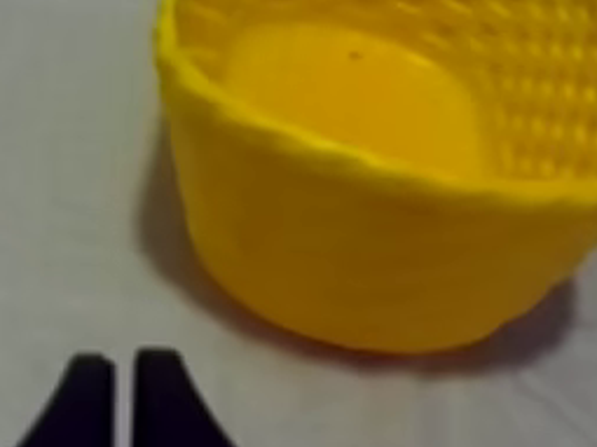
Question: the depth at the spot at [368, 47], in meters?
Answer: 0.449m

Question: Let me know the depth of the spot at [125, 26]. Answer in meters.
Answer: 0.415m

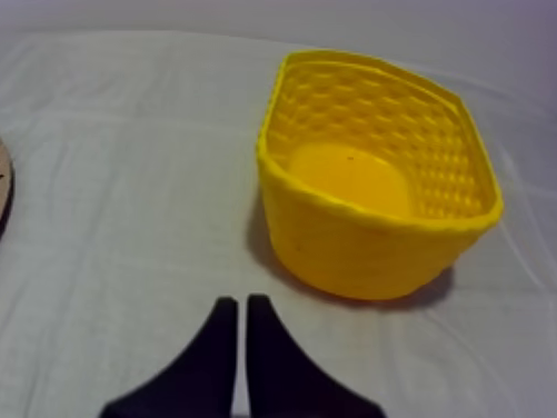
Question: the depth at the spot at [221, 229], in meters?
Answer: 0.345m

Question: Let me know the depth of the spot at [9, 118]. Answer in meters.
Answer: 0.393m

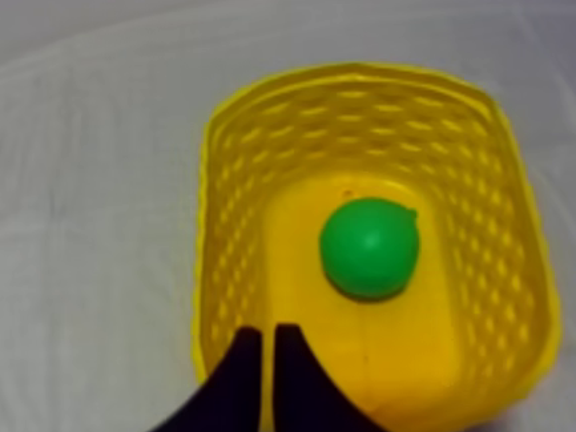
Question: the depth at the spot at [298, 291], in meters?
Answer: 0.343m

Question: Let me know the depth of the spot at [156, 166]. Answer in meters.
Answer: 0.396m

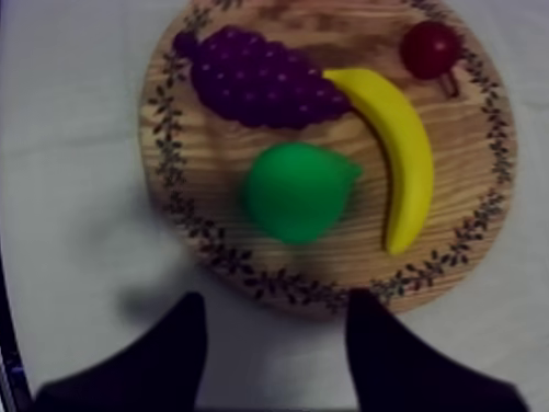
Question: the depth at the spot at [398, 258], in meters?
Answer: 0.291m

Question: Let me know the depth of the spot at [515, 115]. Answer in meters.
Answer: 0.328m

